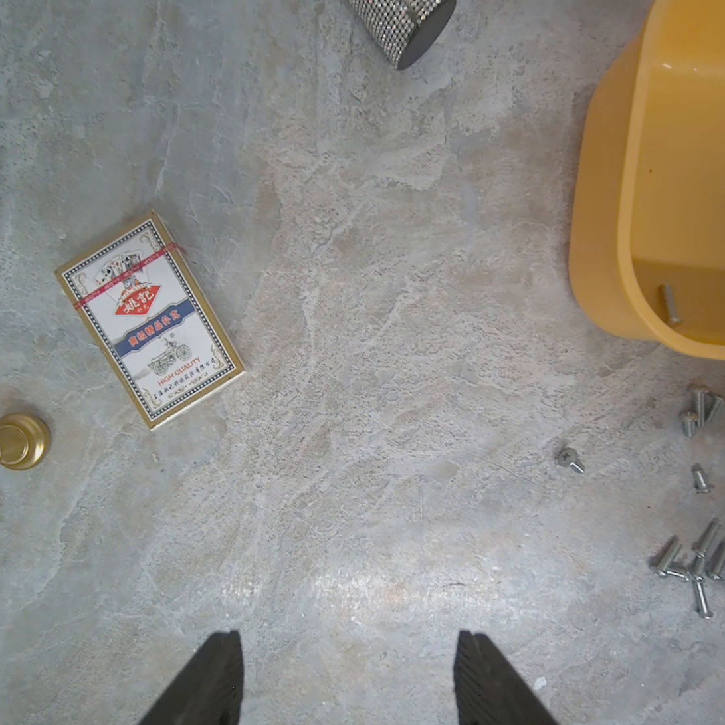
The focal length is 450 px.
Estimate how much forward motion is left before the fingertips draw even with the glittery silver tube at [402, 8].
18.9 cm
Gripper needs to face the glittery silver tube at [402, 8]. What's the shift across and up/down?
right: 2.1 cm, then up: 14.1 cm
